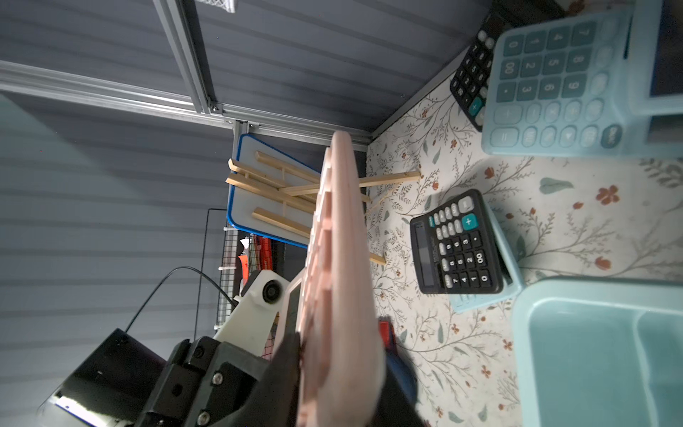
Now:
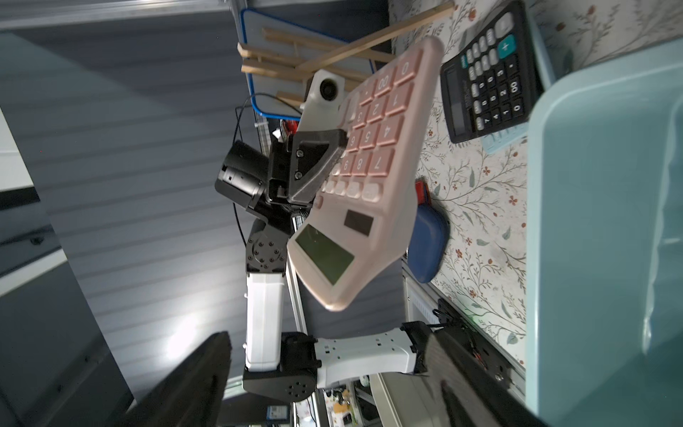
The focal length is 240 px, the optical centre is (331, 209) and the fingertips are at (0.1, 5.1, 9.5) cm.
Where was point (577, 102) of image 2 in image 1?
[560, 308]
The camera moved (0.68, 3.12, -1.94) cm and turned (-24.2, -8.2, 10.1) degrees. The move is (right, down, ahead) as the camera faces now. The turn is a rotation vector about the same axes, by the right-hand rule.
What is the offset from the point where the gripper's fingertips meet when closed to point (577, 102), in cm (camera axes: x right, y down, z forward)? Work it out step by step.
Same point in image 1: (560, 308)
Lens distortion: small, but non-square pixels can throw off triangulation
Depth ≈ 14.6 cm
Right of the camera ≈ 15.1 cm
Down from the camera ≈ -6.1 cm
Offset = (right, down, depth) - fingertips = (15.1, -6.1, 14.6) - (0.1, 5.1, 9.5) = (15.0, -11.2, 5.1) cm
If I closed now, would that point be between the fingertips? no
